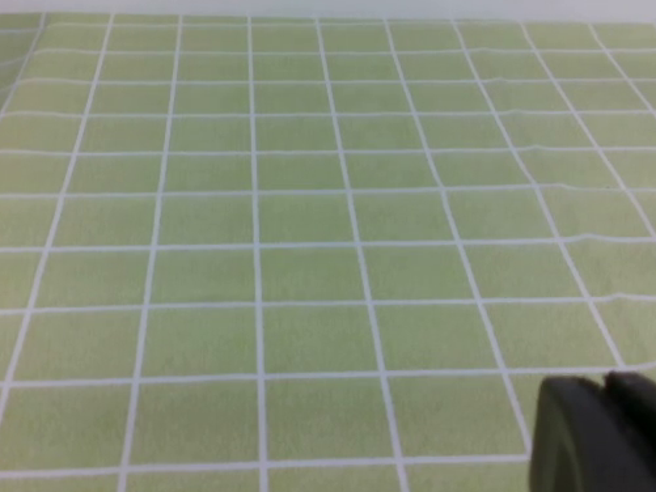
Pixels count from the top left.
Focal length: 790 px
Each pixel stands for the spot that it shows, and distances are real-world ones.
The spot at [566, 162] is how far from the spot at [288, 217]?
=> 16.8 cm
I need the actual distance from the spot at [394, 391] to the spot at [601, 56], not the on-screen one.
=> 36.2 cm
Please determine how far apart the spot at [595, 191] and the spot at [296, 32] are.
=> 25.8 cm
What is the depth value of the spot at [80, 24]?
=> 57.6 cm
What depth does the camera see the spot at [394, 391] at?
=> 32.5 cm
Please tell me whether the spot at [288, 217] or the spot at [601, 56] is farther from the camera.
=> the spot at [601, 56]
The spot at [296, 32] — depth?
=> 58.8 cm
